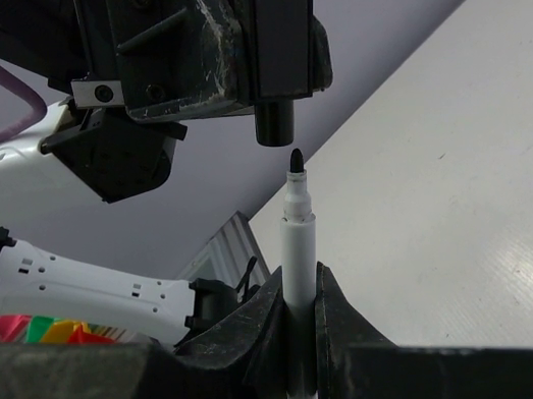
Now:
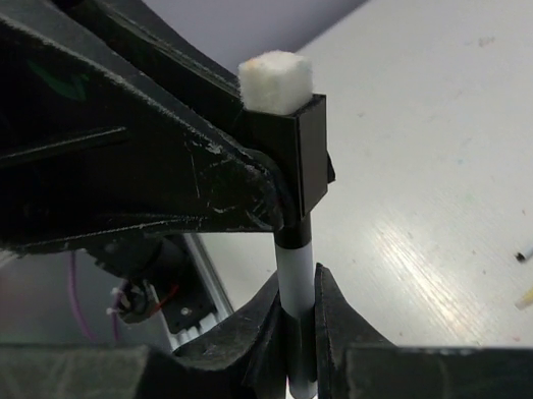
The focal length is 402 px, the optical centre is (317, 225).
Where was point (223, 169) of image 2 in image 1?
moved
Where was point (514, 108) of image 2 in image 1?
out of view
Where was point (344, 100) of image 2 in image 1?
[422, 141]
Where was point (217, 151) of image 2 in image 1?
moved
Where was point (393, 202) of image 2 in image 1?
[490, 258]
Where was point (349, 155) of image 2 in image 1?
[432, 205]
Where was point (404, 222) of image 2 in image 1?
[505, 284]
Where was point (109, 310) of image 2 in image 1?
hidden
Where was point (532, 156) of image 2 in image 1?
out of view
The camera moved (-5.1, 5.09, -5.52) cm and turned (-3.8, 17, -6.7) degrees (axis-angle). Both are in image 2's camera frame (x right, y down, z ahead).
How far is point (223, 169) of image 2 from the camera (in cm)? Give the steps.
In image 1: it moved, so can't triangulate
Depth ~ 7.6 cm
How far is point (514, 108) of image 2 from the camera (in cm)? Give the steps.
In image 1: out of view, so can't triangulate
Depth ~ 53.1 cm
